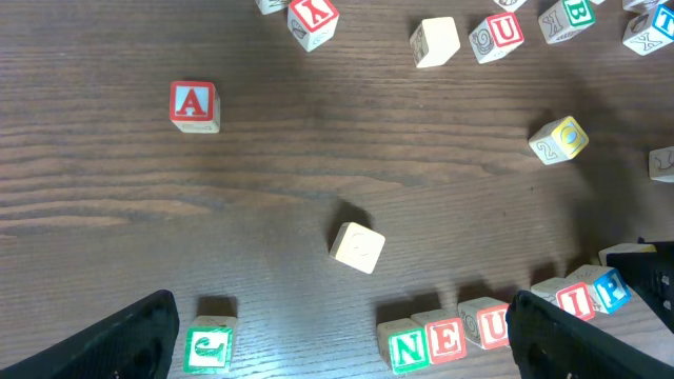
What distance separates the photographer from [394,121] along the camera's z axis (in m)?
0.305

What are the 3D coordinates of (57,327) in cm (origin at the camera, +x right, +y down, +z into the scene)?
(-20.1, 9.8, 24.1)

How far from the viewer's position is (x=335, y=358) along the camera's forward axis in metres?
0.272

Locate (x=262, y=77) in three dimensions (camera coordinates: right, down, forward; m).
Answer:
(-0.065, -0.095, 0.289)

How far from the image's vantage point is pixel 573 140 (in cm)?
30.0

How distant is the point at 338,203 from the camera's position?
287 millimetres

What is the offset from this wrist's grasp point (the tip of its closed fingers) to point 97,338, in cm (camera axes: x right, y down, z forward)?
(-4.9, -0.3, -2.5)

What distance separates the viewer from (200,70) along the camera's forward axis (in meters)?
0.280

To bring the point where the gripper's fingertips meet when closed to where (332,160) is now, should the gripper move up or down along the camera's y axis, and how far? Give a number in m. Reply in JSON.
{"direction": "up", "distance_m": 0.059}

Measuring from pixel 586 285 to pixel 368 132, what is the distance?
0.225m

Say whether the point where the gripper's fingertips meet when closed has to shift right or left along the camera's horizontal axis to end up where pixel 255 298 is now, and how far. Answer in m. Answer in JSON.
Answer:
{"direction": "left", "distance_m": 0.065}

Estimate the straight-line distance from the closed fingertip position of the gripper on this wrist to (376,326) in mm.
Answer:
204

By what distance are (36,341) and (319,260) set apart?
0.680ft

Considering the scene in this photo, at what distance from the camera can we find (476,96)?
1.058 feet

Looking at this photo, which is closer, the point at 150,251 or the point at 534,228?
the point at 150,251

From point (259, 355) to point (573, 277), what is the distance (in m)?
0.277

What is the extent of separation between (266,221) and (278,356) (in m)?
0.105

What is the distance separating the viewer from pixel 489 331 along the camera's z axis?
26.4 centimetres

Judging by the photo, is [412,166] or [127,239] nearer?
[127,239]

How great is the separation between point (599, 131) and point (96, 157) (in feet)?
1.505

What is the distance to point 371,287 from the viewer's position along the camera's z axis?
11.18 inches

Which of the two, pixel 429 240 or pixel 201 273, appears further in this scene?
pixel 429 240

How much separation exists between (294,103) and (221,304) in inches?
6.79

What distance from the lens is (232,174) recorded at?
0.275m

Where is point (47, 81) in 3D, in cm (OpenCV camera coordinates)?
(-22.3, -8.3, 25.9)
